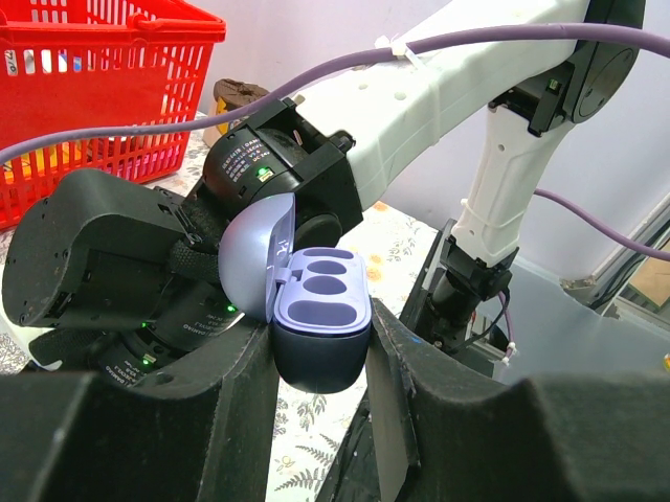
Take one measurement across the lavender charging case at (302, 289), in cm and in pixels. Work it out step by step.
Real size ≈ 5.6 cm
Edges: (247, 207), (359, 373)
Apparent size = √((359 - 247)² + (373 - 207)²) = 200 px
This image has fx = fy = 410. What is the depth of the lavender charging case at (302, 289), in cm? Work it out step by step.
Distance = focal length × real size / apparent size = 410 × 5.6 / 200 = 11.5 cm
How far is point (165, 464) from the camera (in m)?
0.051
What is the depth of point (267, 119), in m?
0.221
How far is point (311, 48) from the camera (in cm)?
77.6
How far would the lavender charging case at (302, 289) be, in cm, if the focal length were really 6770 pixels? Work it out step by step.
Distance = focal length × real size / apparent size = 6770 × 5.6 / 200 = 189.6 cm
